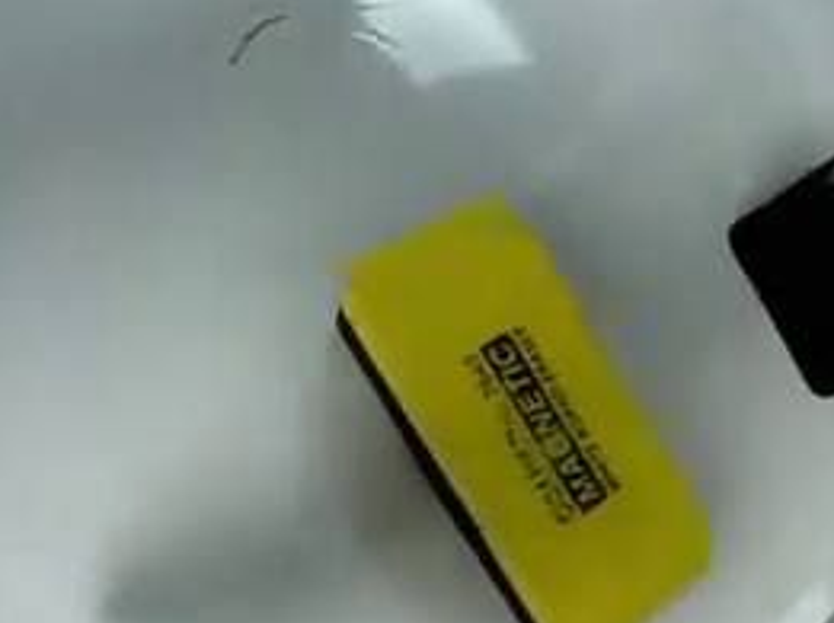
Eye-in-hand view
Confirm or deny: the yellow eraser at (477, 346) is wider than 22 mm.
yes

How far does the yellow eraser at (477, 346) extend at its longest? No need to be exact.
107 mm

